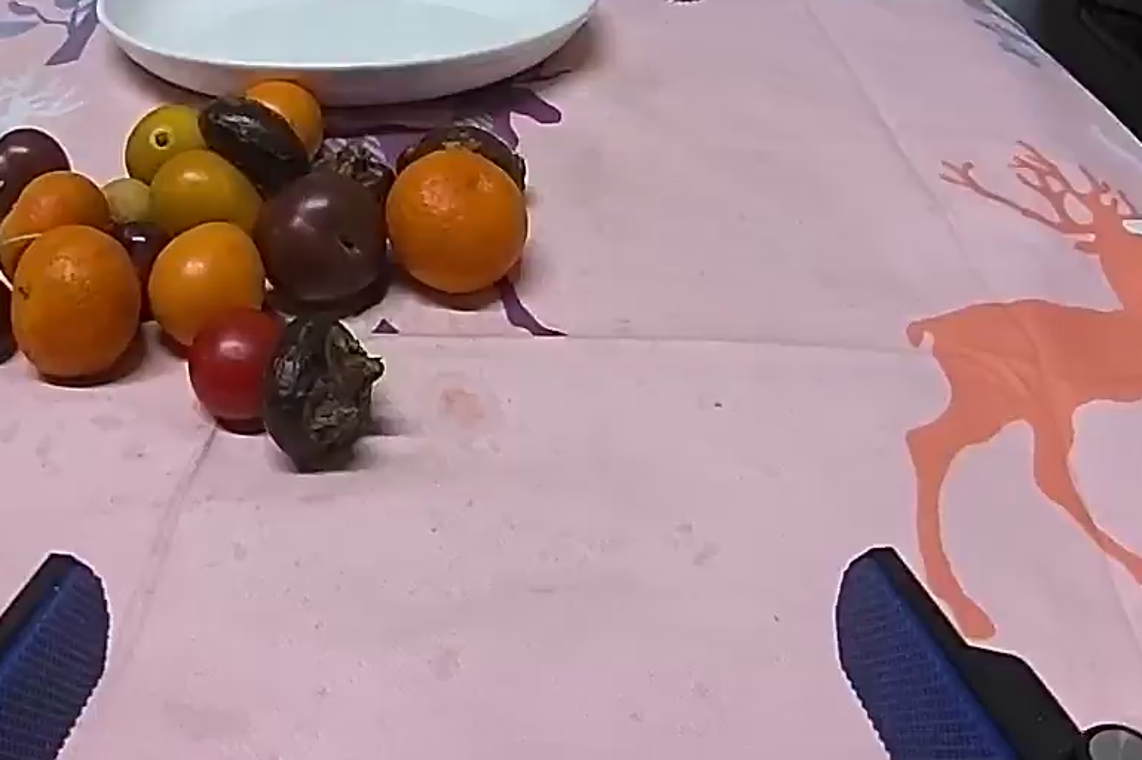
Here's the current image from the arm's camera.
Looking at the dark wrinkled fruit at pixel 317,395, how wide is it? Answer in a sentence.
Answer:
The span of the dark wrinkled fruit at pixel 317,395 from edge to edge is 2.7 centimetres.
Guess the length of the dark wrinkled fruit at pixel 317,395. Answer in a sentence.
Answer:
The longest measurement of the dark wrinkled fruit at pixel 317,395 is around 4.0 centimetres.
